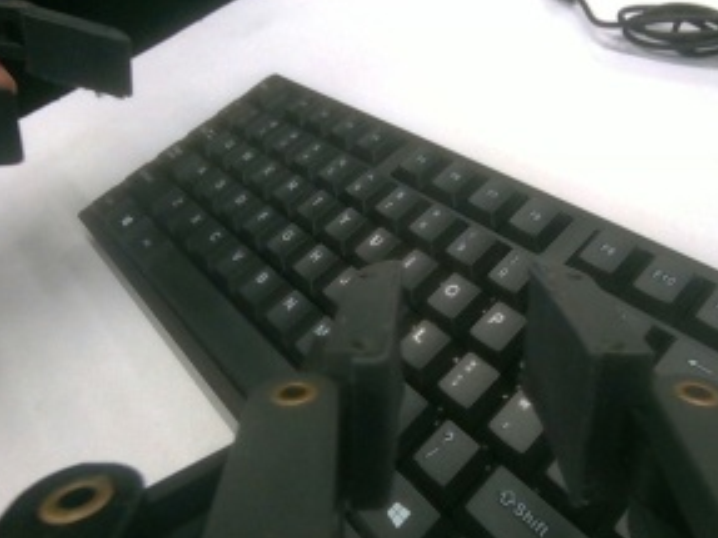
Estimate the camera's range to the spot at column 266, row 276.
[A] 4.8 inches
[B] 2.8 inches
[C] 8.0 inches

[C] 8.0 inches

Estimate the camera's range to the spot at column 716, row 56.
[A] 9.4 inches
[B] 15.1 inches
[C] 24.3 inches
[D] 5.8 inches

[A] 9.4 inches

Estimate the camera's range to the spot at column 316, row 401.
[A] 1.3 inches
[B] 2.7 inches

[B] 2.7 inches

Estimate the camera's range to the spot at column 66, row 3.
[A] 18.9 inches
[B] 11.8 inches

[A] 18.9 inches

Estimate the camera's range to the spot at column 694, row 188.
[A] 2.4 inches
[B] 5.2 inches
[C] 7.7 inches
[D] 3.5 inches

[C] 7.7 inches

